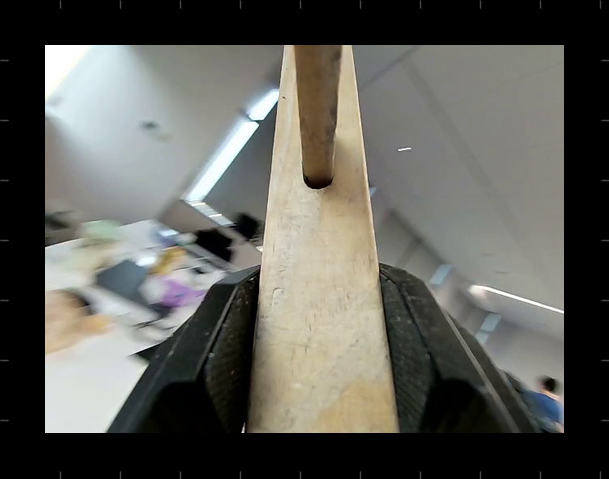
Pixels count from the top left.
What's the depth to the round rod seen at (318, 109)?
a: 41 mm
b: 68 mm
b

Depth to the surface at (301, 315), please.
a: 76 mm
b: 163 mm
a

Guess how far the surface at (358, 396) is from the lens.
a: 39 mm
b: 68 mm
b

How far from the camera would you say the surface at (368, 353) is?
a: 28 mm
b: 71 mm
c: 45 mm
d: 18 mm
b

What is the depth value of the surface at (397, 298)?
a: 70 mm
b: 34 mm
a

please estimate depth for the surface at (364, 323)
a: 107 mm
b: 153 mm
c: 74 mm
c

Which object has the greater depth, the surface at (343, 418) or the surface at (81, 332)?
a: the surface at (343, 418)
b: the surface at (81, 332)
b

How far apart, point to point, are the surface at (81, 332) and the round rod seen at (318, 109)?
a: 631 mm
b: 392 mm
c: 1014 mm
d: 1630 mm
a

